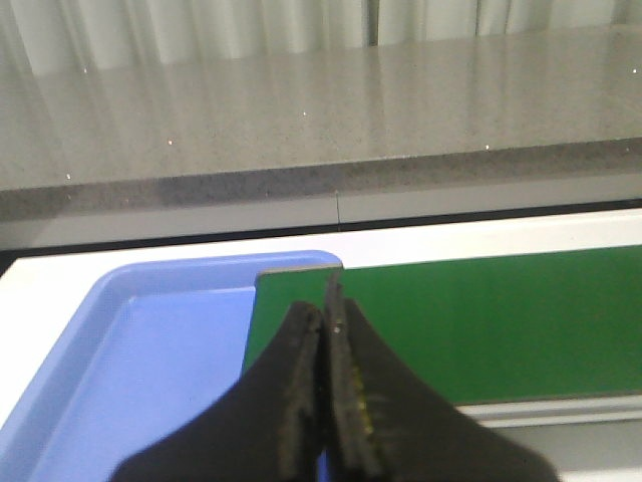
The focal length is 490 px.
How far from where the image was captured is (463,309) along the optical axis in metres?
0.38

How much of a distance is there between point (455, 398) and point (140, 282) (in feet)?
1.17

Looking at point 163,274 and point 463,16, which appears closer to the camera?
point 163,274

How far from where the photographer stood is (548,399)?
30.7cm

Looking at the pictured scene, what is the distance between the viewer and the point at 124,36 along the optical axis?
1.08m

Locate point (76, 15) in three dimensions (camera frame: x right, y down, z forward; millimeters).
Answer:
(-523, -433, 1059)

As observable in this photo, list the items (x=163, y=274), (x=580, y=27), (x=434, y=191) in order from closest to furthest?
(x=163, y=274) < (x=434, y=191) < (x=580, y=27)

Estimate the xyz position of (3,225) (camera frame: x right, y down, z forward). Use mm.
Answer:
(-394, 8, 613)

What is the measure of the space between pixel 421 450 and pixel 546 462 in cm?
1.5

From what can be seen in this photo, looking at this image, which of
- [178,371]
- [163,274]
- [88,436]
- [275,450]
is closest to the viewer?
[275,450]

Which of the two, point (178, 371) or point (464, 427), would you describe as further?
point (178, 371)

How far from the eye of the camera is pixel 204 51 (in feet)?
3.63

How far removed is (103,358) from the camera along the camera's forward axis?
0.46 metres

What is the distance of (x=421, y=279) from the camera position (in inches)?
16.28

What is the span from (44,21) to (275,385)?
1.23 m

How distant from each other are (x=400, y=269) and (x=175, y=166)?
1.059ft

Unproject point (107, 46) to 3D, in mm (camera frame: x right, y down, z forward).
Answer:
(-472, -379, 1094)

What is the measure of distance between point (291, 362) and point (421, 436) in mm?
29

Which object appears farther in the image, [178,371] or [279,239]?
[279,239]

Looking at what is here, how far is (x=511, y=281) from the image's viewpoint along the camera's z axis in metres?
0.40

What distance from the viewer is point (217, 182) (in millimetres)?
586

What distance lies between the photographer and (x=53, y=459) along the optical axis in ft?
1.22

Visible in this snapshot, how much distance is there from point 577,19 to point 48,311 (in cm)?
118.2
